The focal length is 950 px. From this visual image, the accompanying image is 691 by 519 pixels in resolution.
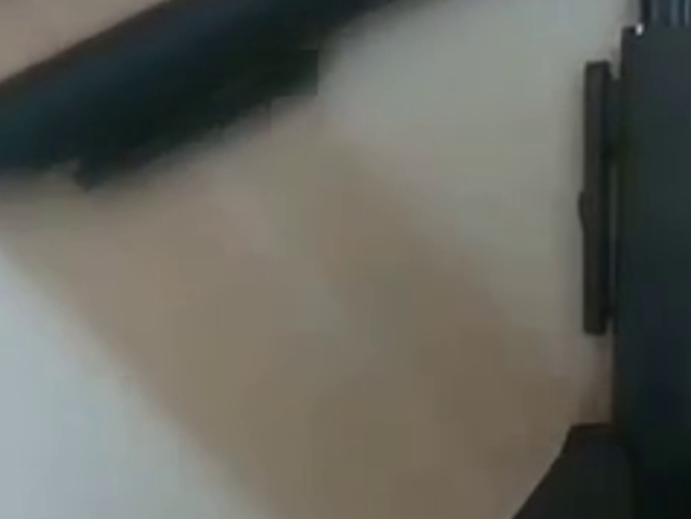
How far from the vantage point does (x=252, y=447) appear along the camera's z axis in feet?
0.333

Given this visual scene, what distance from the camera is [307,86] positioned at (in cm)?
9.9

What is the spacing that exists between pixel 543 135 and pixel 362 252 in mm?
22

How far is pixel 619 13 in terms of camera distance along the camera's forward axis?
0.313 ft

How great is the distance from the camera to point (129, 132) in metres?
0.100

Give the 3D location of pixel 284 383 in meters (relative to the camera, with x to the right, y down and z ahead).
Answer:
(-0.006, 0.013, 0.101)

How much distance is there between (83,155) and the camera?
0.329ft

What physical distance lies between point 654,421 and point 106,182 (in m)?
0.060

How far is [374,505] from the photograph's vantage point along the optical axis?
10.1 cm

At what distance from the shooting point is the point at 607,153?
97 millimetres

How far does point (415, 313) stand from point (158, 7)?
0.039 m

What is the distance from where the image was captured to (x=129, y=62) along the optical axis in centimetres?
9.8

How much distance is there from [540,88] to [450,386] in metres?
0.032

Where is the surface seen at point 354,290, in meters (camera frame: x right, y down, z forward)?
(0.001, 0.003, 0.100)

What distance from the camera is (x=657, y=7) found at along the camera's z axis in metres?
0.094

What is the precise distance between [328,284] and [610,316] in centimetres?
3.0

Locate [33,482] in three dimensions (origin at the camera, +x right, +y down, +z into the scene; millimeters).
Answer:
(-31, 23, 104)
